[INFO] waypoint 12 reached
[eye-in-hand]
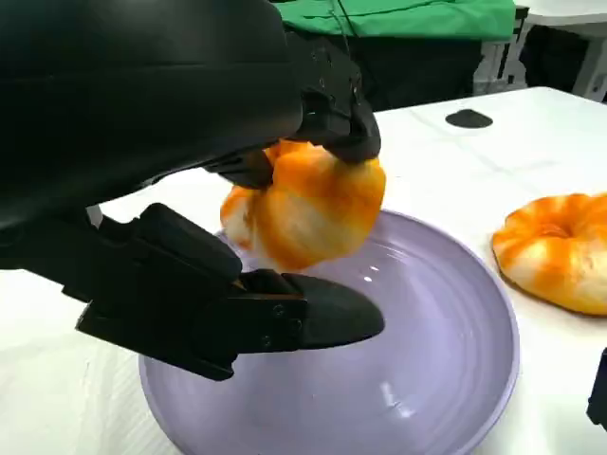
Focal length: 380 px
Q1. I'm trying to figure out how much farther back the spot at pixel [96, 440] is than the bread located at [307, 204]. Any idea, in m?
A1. 0.026 m

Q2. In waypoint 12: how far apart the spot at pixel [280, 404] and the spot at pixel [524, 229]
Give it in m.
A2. 0.206 m

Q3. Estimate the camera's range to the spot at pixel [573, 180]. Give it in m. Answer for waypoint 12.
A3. 0.372 m

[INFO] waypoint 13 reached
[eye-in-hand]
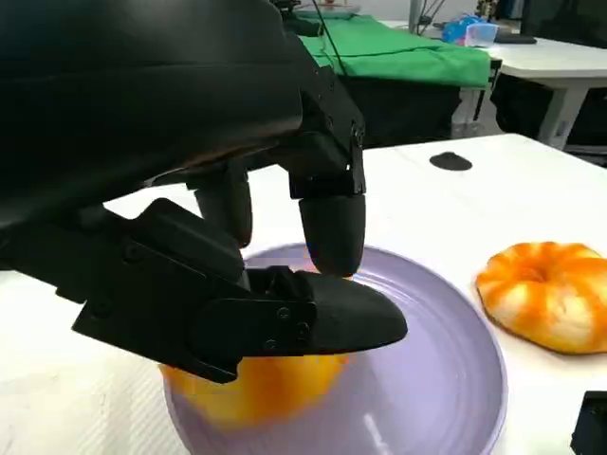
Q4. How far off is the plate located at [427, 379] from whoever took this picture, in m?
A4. 0.239 m

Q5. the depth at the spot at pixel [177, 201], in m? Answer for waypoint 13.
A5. 0.424 m

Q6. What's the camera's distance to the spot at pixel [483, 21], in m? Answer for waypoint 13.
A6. 1.114 m

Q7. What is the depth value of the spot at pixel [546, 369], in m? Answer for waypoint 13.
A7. 0.251 m

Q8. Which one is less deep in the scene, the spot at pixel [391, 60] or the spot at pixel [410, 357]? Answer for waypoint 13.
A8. the spot at pixel [410, 357]

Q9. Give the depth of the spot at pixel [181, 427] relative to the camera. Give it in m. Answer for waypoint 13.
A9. 0.182 m

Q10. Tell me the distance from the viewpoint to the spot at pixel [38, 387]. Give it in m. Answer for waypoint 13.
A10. 0.226 m

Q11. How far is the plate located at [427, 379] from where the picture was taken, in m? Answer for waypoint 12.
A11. 0.199 m

